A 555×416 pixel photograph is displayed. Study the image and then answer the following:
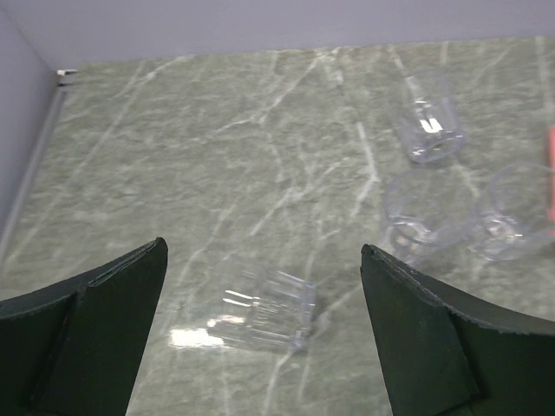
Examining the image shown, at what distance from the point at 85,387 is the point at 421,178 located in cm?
43.3

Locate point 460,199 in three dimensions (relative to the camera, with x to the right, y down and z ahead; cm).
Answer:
(23.1, -1.3, 42.2)

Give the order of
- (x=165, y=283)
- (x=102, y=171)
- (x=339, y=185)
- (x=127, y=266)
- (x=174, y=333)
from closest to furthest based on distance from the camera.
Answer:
(x=127, y=266) → (x=174, y=333) → (x=165, y=283) → (x=339, y=185) → (x=102, y=171)

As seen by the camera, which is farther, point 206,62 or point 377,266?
point 206,62

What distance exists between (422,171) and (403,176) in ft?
0.090

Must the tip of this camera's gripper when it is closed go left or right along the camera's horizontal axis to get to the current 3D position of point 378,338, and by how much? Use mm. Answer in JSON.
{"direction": "right", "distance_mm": 43}

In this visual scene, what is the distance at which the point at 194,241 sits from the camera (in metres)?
0.418

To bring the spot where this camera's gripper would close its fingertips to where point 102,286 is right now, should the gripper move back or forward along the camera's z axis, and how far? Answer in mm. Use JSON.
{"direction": "back", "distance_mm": 52}

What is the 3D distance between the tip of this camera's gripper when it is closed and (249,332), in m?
0.244

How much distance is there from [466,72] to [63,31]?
64.1 cm

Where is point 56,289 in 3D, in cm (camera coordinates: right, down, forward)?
(-6.0, 2.2, 9.2)

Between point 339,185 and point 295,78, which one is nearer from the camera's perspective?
point 339,185

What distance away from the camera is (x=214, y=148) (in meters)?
0.482

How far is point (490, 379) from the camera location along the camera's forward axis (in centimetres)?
6.0

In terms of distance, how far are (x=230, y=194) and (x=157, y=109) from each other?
0.200m

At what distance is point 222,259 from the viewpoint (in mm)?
405

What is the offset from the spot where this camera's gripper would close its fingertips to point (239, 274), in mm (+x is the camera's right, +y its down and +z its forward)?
(-37, 57, 246)

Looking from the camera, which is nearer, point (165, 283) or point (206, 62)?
point (165, 283)

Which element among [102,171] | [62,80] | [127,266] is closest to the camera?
[127,266]

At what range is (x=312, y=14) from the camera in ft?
1.704

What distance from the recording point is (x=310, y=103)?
1.674ft

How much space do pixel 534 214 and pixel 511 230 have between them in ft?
0.127

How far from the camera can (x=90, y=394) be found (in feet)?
0.300

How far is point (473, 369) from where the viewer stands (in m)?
0.064

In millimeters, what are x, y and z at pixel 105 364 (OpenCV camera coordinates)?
(-50, 45, 99)

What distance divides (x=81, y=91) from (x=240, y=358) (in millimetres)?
493

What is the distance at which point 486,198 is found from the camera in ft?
1.379
